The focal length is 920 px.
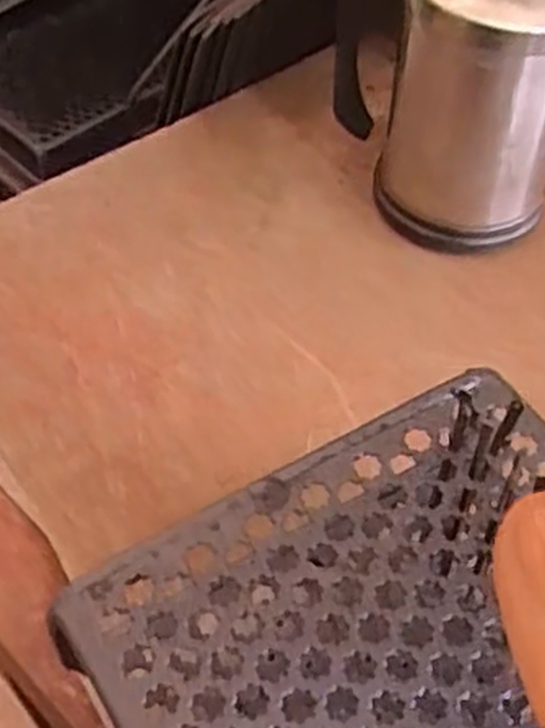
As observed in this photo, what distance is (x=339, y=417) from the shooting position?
0.54 metres

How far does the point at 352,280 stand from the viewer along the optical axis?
1.574 feet

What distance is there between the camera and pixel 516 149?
0.41 metres

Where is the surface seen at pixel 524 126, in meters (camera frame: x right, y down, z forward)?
(0.107, -0.099, 0.393)

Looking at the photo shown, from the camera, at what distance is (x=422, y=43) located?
0.38 metres

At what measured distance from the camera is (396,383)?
1.703ft

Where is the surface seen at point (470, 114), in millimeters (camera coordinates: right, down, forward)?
(83, -102, 393)

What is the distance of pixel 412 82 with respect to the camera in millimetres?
403

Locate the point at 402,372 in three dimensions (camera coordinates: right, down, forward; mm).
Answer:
(73, 5, 514)

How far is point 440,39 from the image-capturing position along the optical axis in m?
0.37

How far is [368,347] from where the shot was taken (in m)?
0.51

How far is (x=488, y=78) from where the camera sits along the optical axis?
0.37 m
